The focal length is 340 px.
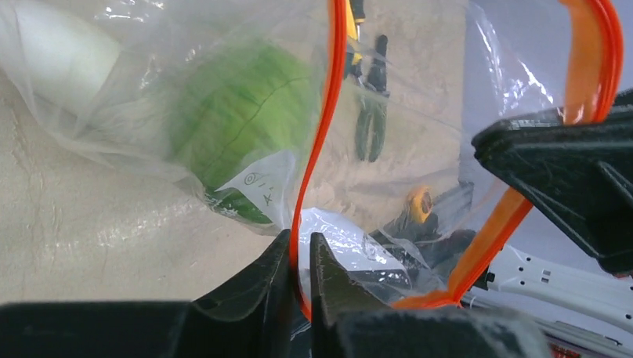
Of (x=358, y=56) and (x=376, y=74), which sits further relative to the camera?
(x=376, y=74)

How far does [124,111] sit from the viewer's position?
0.791ft

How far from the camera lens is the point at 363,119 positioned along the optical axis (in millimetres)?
469

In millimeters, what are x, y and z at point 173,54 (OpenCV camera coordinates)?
(-110, -96, 260)

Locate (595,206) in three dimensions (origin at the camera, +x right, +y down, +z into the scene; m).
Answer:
(0.108, 0.011, 0.128)

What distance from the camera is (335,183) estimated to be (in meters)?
0.447

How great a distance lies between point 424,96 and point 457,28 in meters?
0.181

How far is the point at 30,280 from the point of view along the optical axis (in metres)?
0.230

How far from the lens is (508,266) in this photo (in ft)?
1.543

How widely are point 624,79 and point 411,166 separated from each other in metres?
0.390

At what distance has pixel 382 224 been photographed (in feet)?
1.790

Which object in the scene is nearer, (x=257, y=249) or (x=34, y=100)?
(x=34, y=100)

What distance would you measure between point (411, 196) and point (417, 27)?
11.11 inches

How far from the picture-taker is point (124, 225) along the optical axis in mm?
268

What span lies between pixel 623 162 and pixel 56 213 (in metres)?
0.310

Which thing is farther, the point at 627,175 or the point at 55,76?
the point at 55,76

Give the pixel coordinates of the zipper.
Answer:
(320,147)

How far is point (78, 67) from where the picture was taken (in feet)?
0.719
